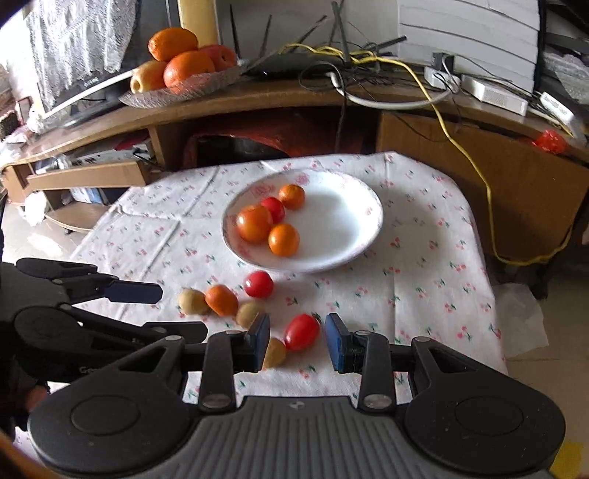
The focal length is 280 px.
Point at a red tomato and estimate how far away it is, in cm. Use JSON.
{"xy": [302, 332], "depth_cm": 21.4}
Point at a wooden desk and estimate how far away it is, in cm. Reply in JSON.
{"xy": [258, 100], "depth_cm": 34.9}
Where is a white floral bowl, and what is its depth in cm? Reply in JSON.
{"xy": [342, 206], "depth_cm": 33.1}
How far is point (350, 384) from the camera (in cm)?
19.8
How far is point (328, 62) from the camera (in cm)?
39.0
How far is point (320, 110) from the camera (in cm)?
48.4
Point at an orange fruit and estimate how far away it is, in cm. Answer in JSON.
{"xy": [221, 300], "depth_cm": 23.8}
